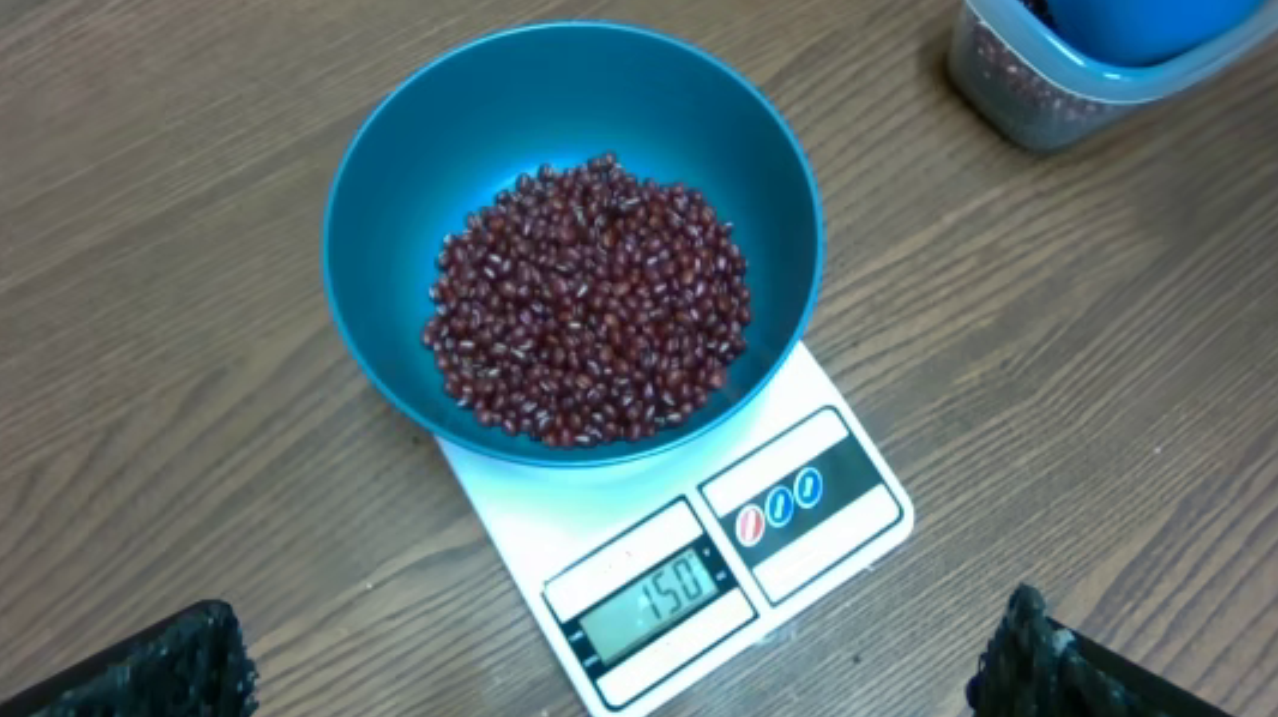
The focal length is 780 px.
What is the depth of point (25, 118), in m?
0.400
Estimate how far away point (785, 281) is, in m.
0.283
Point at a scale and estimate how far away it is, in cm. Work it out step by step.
Pixel: (670, 550)
Edges: (522, 591), (847, 406)
Span in the image = √((847 − 522)² + (591 − 406)²) = 374 px
True span ≈ 15.3 cm
Depth = focal length × true span ÷ span in the image = 780 × 15.3 ÷ 374 = 31.9 cm
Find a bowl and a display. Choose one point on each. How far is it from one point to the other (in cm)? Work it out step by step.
Bowl: at (559, 92), depth ≈ 31.3 cm
Display: at (622, 622), depth ≈ 30.2 cm
Difference in the image plane ≈ 21.1 cm
Depth difference = 31.3 − 30.2 = 1.1 cm
Straight-line distance = √(difference in the image plane² + depth difference²) = √(21.1² + 1.1²) = 21.1 cm
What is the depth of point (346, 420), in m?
0.346
